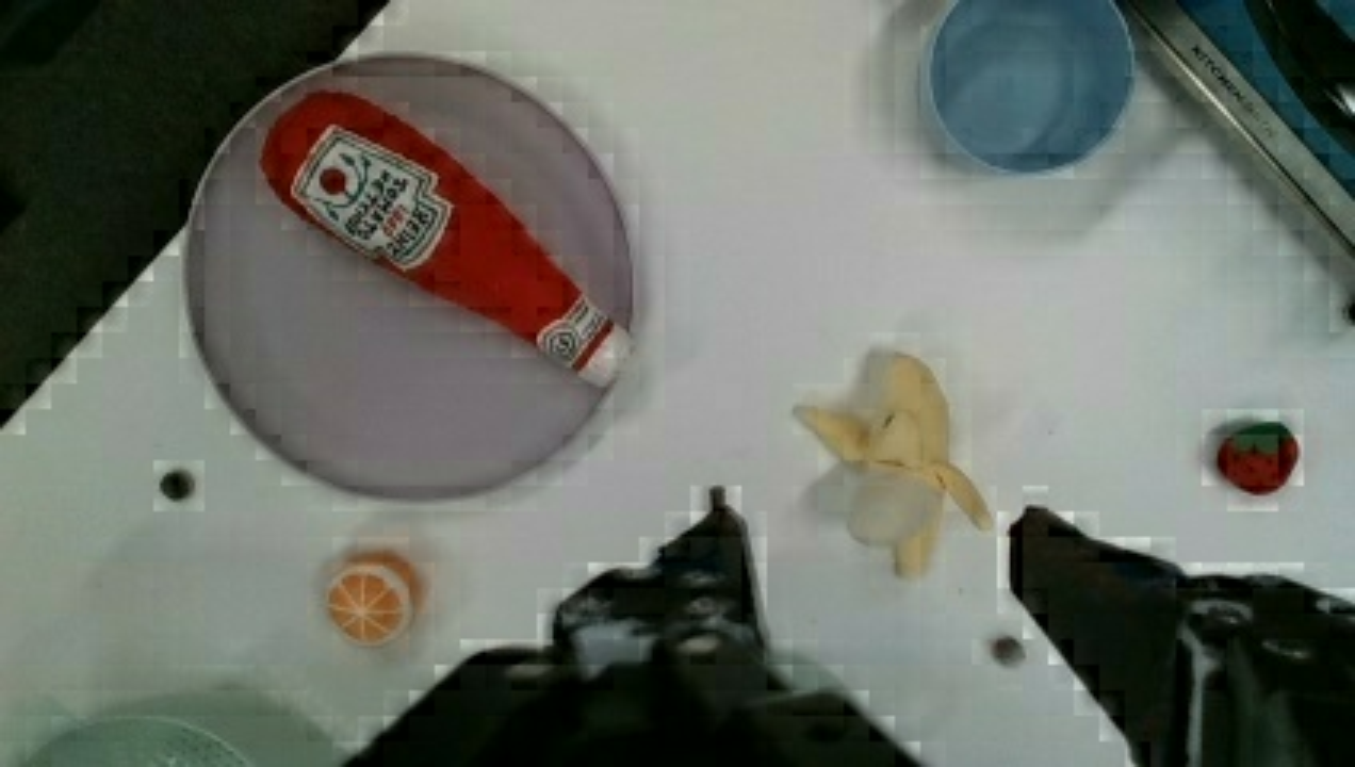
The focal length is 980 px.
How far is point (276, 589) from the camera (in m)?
0.57
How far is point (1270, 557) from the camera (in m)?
0.58
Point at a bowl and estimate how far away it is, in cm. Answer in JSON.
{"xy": [1030, 81], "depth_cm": 56.8}
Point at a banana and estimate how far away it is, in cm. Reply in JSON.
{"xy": [893, 458], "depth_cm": 57.1}
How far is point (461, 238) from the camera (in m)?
0.52
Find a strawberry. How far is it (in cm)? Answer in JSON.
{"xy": [1257, 458], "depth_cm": 57.9}
